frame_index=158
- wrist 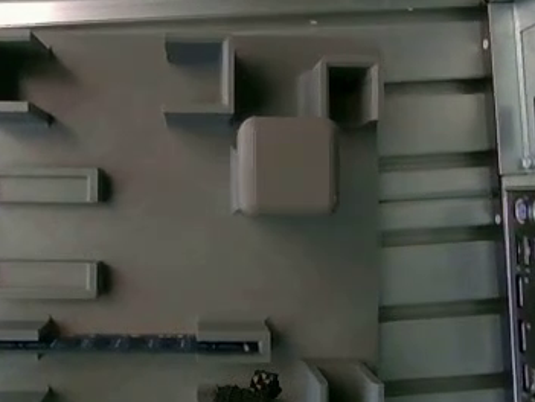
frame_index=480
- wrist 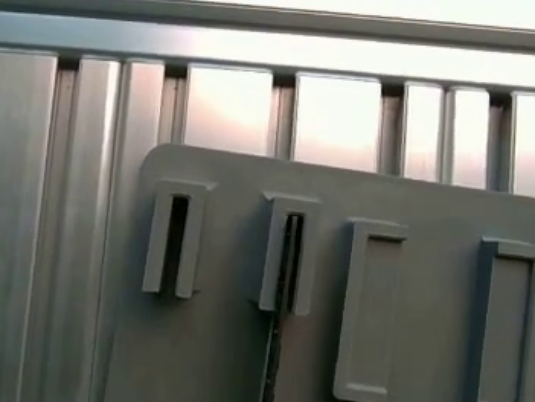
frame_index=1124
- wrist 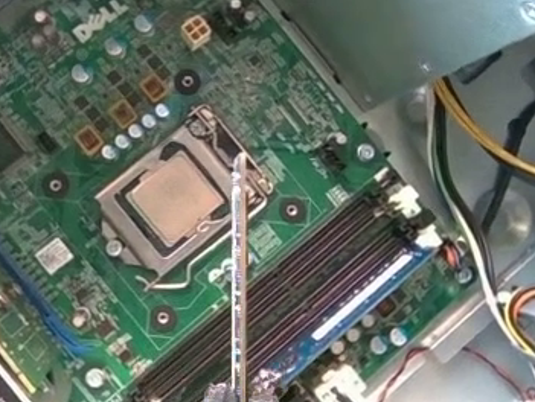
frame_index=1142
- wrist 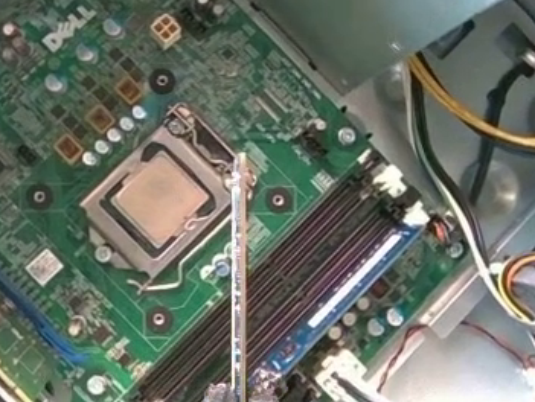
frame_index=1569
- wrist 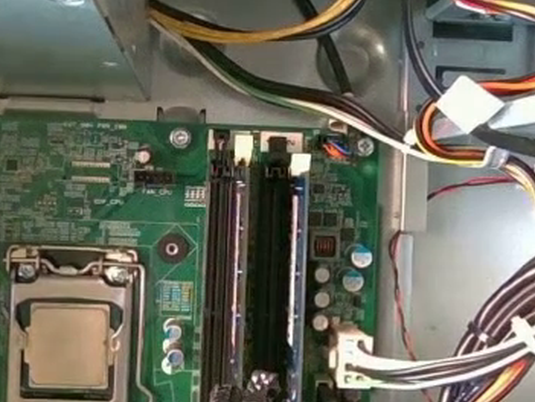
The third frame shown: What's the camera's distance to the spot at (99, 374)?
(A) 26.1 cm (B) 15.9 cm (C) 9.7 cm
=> A
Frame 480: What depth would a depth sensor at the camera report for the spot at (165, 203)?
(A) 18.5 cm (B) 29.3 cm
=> A
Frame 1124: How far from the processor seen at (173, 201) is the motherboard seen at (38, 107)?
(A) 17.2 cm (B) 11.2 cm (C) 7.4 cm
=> C
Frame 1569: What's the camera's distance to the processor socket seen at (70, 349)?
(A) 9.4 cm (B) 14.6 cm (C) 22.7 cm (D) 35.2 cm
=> C
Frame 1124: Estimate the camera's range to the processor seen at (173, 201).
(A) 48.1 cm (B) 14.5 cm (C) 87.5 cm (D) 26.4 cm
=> D
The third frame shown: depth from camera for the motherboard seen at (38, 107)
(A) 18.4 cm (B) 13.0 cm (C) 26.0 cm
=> C
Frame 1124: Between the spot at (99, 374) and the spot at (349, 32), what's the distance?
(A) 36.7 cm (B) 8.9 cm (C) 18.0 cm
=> C
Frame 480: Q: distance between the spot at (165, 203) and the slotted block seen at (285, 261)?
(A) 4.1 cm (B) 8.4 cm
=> A
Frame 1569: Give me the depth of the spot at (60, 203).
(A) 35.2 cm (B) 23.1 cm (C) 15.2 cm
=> B
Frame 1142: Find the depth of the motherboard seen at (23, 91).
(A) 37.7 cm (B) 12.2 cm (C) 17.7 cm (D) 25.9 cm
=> D
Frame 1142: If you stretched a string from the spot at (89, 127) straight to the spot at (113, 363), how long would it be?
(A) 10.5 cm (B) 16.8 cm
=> A
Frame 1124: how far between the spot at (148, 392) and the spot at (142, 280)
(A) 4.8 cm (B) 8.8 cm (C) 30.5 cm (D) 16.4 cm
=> A
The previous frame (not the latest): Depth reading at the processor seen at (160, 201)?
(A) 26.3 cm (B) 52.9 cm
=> A
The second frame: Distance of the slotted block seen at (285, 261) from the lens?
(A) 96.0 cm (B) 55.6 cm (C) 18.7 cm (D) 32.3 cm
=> C
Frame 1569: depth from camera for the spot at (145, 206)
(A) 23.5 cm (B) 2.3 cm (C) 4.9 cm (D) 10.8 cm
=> A
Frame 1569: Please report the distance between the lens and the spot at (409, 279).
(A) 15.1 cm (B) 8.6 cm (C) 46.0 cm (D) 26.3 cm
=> D
